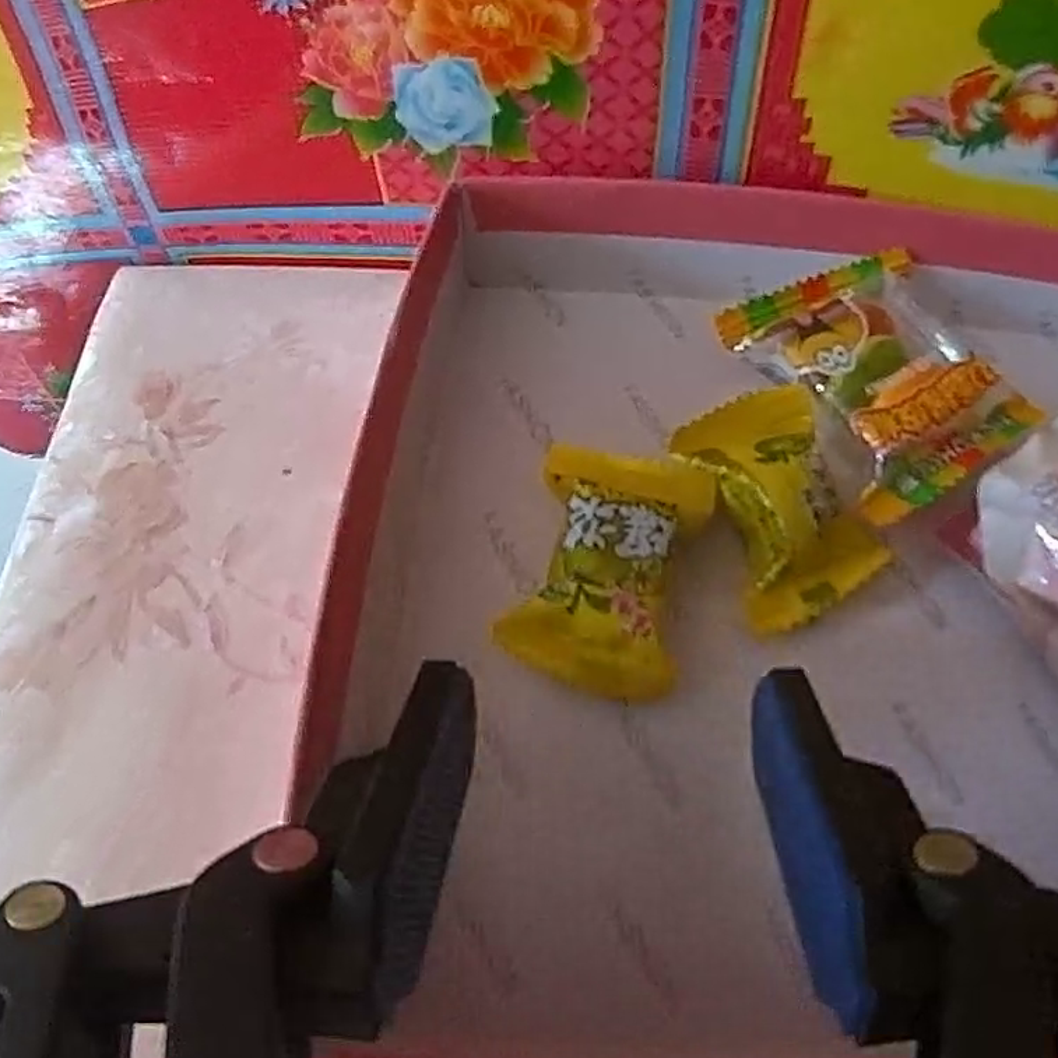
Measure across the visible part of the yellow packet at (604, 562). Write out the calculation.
True size ≈ 4.4 cm
Opposite edges: (575, 687), (629, 457)
Size in the image = √((629 − 575)² + (687 − 457)²) = 236 px
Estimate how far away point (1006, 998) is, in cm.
5.5
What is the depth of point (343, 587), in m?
0.13
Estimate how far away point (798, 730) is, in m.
0.10
